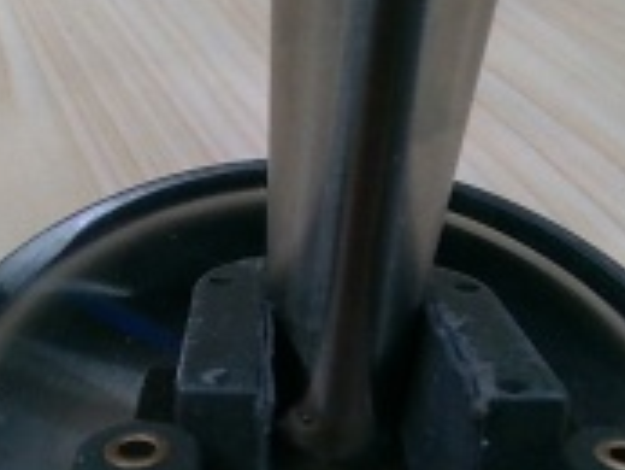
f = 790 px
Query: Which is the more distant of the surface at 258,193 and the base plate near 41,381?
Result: The surface at 258,193.
